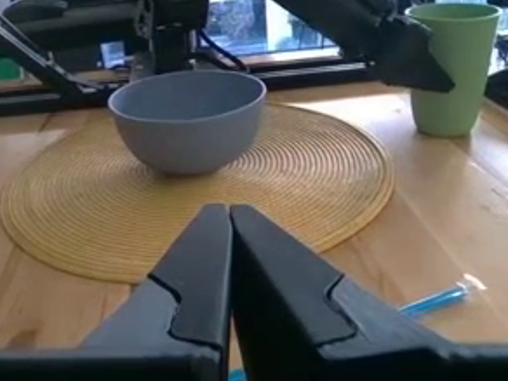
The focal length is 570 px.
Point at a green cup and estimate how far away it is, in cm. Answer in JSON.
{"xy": [461, 23], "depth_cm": 51.3}
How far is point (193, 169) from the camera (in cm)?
49.2
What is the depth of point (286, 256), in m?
0.082
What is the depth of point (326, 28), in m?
0.517
